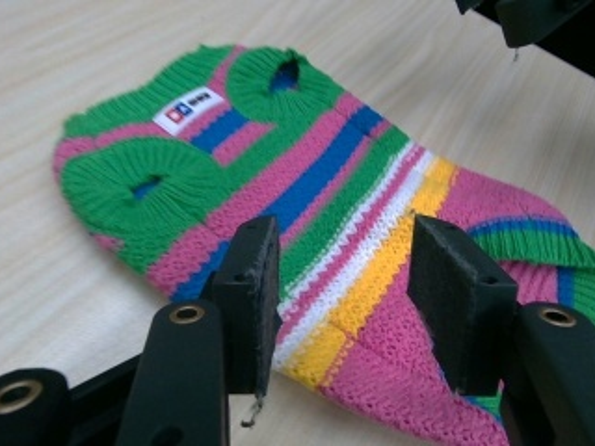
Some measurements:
How far into the scene is the sweater at 326,196, counting from the camera? Round it. Reply in plain English. The camera is 0.20 m from the sweater at 326,196.
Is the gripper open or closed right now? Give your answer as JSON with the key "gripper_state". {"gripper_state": "open"}
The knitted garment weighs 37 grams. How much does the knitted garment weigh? The knitted garment weighs 37 grams.
How far apart are pixel 579,255 and pixel 476,333 in real space, point to point? Round it. Reply in plain English. Best guess: 0.17 m.
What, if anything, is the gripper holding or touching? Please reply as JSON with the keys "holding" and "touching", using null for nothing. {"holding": null, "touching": null}
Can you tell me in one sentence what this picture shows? A small, colorful striped knitted garment, which looks like a pet sweater, lies on a pale wood-grain surface with black gripper fingers in the foreground.
If you stretched a string from pixel 547,17 straight to the sweater at 326,196, how long would it be? Round it. Reply in plain English. Just about 0.12 m.
